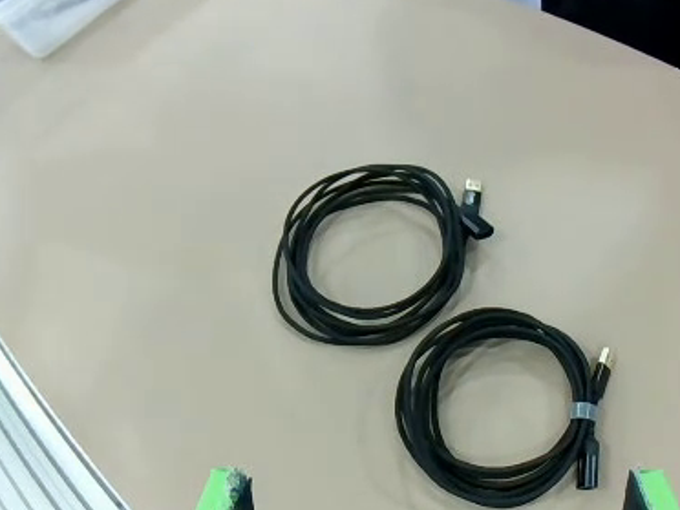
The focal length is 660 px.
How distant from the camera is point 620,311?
44.7 centimetres

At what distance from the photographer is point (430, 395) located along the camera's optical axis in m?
0.432

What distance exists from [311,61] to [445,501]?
461 mm

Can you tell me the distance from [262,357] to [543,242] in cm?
23.5

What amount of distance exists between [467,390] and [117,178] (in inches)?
16.44

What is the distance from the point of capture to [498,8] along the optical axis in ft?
2.143

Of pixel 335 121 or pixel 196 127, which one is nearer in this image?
pixel 335 121

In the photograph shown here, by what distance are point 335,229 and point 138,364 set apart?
0.654 ft

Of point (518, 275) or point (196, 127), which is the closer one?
point (518, 275)

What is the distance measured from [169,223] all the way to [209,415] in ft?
0.650

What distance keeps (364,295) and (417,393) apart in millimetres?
101

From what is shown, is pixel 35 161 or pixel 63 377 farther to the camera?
pixel 35 161

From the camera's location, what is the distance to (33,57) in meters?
0.848

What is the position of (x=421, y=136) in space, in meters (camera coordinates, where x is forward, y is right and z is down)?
(0.579, 0.071, -0.106)

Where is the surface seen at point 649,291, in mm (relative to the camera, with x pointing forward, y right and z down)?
(449, 227, 24)

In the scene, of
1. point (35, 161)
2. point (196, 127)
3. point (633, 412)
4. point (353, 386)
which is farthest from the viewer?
point (35, 161)

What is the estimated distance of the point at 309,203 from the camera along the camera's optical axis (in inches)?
21.92

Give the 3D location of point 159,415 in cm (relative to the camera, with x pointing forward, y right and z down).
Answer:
(49.8, -14.4, 12.3)

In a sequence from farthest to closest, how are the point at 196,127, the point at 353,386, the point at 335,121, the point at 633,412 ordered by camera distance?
the point at 196,127
the point at 335,121
the point at 353,386
the point at 633,412

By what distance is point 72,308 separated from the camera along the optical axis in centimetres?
58.1

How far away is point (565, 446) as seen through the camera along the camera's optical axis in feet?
1.287

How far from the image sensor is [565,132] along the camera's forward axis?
0.544 m

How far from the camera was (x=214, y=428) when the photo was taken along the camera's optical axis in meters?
0.480
